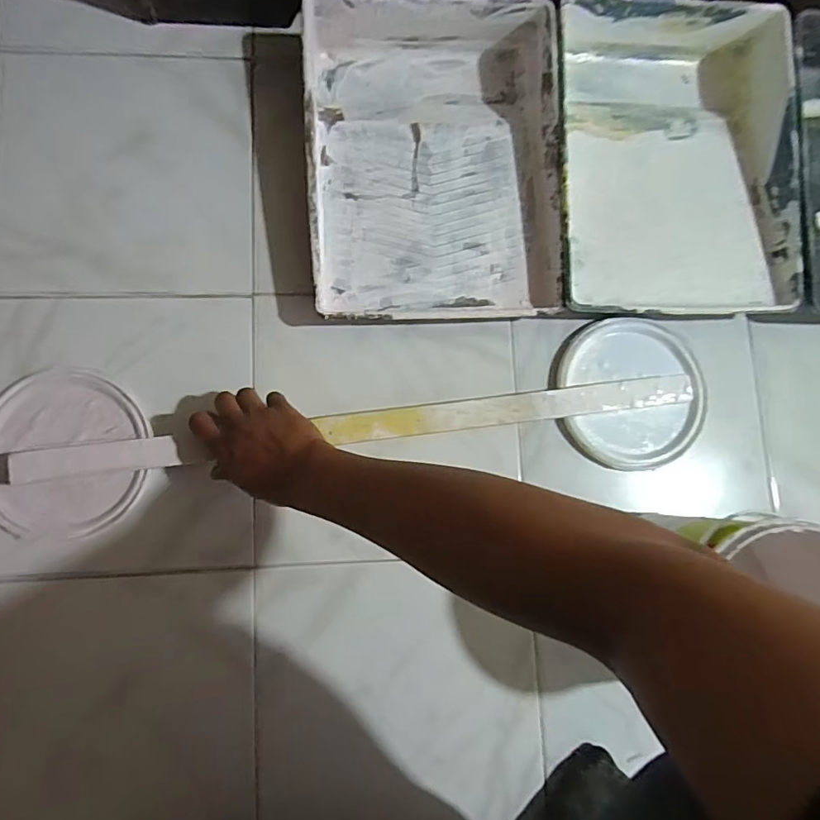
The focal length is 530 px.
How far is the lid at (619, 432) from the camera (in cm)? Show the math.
Edge pixels: (550, 384), (704, 384)
True size ≈ 17.7 cm
Apparent size = 704 − 550 = 154 px
Distance = focal length × true size / apparent size = 530 × 17.7 / 154 = 60.9 cm
